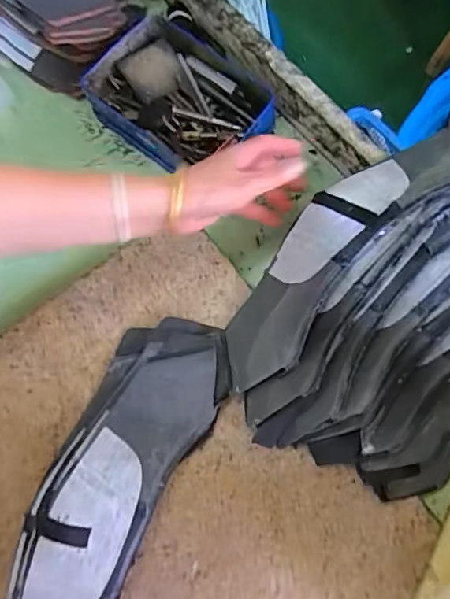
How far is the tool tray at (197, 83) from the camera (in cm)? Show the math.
Opposite edges: (125, 32), (272, 133)
Physical span ≈ 18.9 cm
Span in the image = √((272 - 125)² + (133 - 32)²) = 178 px
Focal length ≈ 490 px
Depth = focal length × physical span / span in the image = 490 × 18.9 / 178 = 52.0 cm
